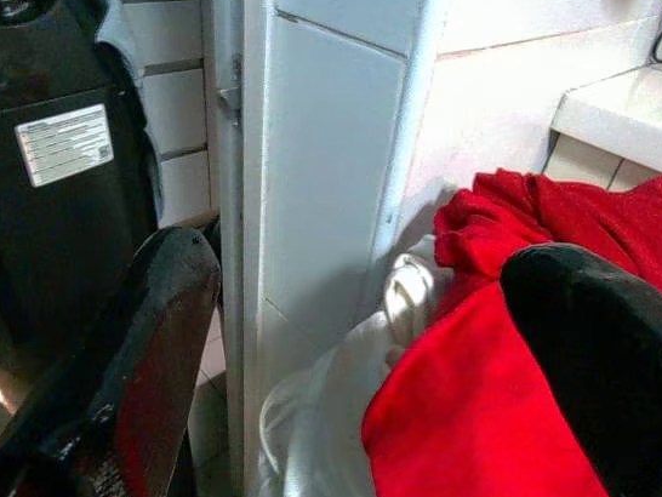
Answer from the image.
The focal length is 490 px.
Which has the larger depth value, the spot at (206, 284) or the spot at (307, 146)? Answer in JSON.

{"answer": "spot at (307, 146)"}

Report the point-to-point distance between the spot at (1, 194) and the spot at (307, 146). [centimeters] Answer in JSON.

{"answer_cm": 22}

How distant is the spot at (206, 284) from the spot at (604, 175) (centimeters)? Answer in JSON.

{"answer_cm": 44}

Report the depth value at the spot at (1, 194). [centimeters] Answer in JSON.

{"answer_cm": 34}

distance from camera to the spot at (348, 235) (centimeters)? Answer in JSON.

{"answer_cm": 35}

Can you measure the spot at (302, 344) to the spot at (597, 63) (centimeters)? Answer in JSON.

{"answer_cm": 36}

